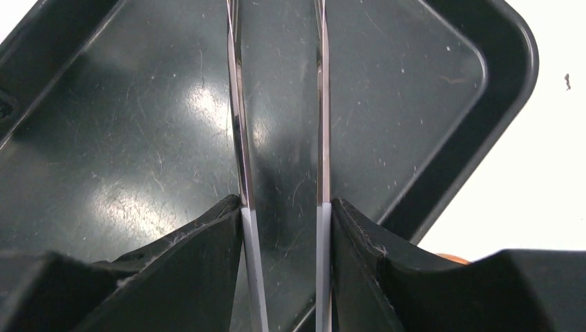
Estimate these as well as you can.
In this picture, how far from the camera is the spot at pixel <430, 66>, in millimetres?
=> 189 millimetres
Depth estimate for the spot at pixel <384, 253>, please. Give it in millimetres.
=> 77 millimetres
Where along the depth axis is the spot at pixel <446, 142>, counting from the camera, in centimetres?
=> 19 centimetres
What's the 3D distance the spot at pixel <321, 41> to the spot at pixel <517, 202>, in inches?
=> 6 inches
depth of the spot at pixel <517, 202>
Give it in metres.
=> 0.19 metres
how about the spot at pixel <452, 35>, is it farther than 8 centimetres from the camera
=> yes
